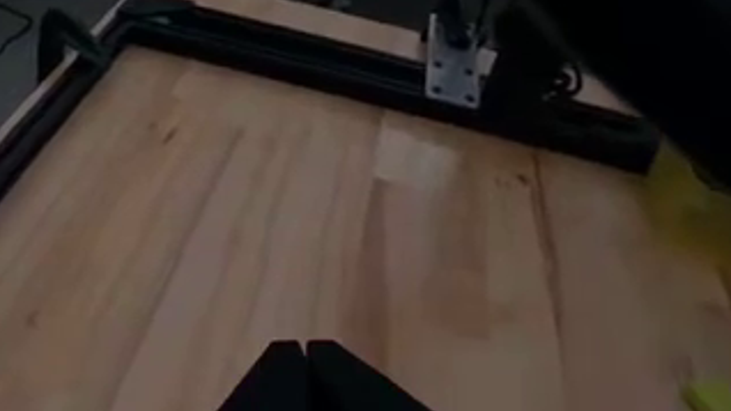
By what amount is point (145,141) deeper than point (532,391)? Measure in cm.

About 9.9cm.

Tell me the distance from the viewpoint to point (518,223). Measure in cm.

About 61.2cm from the camera.

Depth reading at point (621,237)? Measure in cm.

63.3cm.

What's the z-distance of point (254,191) from the camera? Measure in cm.

Looks like 55.6cm.

Can you tell how far point (95,159) is from the camera? Measure in cm.

Its depth is about 53.7cm.

Next, the distance between point (532,391) and point (95,159). Measure in cm.

About 34.3cm apart.

I'd like the distance from the camera to point (417,182). Measure in cm.

The camera is 62.0cm from point (417,182).

If you measured straight from point (145,141) to point (621,237) with a ruler, what would you get? Measure in cm.

Around 38.6cm.

